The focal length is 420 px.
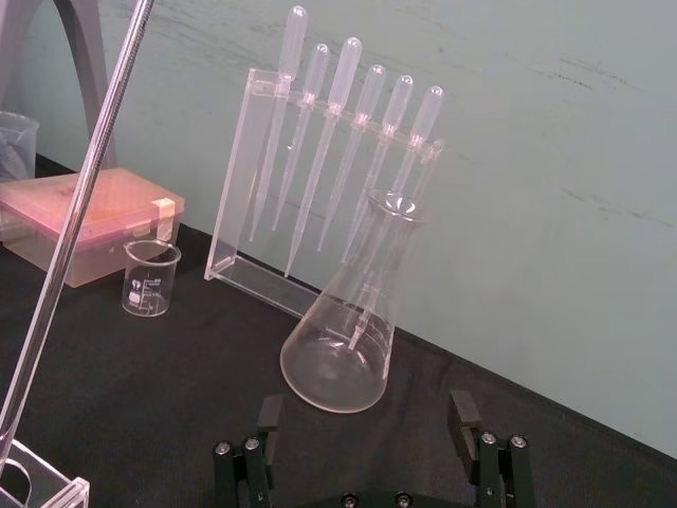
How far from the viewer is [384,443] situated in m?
0.29

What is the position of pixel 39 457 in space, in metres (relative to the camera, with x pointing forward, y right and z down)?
(0.206, -0.151, 0.099)

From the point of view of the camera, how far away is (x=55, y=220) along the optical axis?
30.8 centimetres

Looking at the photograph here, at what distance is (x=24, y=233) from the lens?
0.33 m

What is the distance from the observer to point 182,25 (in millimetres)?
674

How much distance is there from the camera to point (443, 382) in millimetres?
373

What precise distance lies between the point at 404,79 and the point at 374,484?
0.914ft

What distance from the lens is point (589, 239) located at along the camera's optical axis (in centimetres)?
58.0

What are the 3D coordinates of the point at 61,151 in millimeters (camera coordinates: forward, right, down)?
(835, -568, -221)

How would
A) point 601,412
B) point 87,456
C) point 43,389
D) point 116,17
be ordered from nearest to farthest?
point 87,456 < point 43,389 < point 601,412 < point 116,17

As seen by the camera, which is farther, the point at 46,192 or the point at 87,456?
the point at 46,192

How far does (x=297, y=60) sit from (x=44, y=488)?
1.036 feet

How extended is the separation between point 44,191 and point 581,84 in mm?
602

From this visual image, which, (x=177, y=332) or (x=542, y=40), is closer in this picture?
(x=177, y=332)

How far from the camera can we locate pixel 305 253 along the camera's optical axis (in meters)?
0.69

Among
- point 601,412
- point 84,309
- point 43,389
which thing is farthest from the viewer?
point 601,412

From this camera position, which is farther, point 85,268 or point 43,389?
point 85,268

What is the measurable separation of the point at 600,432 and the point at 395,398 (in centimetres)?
20.6

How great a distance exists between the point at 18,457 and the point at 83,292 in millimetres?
151

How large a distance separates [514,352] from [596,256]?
193 millimetres

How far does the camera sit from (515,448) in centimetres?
14.4

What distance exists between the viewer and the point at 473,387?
380mm

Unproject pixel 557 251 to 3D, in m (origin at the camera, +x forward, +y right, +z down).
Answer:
(0.598, 0.311, -0.014)
